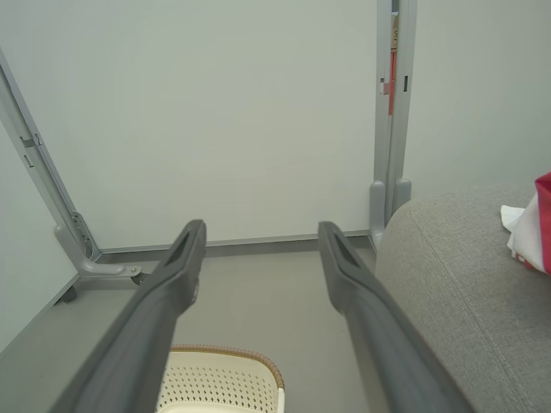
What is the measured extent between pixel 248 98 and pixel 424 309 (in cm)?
58.9

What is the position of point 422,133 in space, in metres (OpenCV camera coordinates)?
(0.366, -0.181, 0.730)

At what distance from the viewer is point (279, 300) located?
756 mm

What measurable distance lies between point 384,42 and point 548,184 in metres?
0.555

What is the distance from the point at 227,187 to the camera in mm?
822

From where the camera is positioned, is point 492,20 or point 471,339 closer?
point 471,339

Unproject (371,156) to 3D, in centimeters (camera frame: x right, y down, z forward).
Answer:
(25.1, -13.2, 76.4)

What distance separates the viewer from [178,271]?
0.270 ft

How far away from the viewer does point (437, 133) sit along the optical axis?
727 millimetres

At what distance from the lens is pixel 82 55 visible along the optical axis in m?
0.663

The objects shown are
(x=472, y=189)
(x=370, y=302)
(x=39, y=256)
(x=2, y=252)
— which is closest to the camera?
(x=370, y=302)

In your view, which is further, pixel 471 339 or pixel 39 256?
pixel 39 256

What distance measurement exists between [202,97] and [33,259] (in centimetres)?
62.3

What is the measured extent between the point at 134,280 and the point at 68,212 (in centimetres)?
31.5

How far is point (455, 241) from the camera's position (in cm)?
36.7

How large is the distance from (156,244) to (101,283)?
233 mm

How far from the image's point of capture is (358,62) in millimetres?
664

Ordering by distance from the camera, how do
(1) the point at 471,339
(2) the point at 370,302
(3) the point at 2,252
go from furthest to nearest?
(3) the point at 2,252 → (1) the point at 471,339 → (2) the point at 370,302

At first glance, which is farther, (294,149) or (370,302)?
(294,149)

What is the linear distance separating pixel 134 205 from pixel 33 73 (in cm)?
44.7

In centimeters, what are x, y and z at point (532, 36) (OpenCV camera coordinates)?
(55.6, -36.8, 61.9)

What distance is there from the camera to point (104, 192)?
0.847m

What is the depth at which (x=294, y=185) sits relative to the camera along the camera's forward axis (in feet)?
2.662
